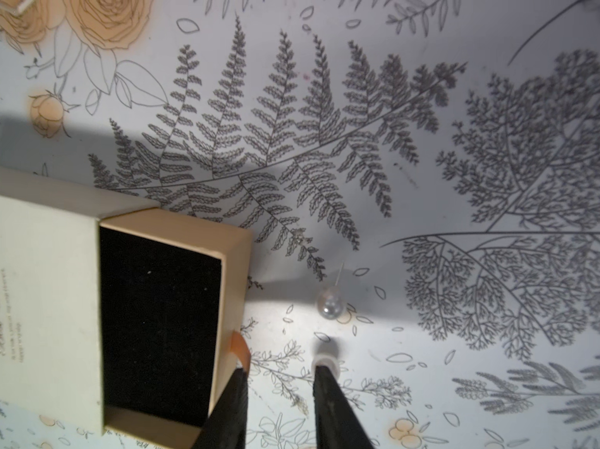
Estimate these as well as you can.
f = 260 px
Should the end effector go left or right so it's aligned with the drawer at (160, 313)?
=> Left.
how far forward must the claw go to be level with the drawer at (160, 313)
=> 1.5 cm.
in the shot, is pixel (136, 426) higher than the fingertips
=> No.
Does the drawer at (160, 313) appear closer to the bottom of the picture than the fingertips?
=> No.
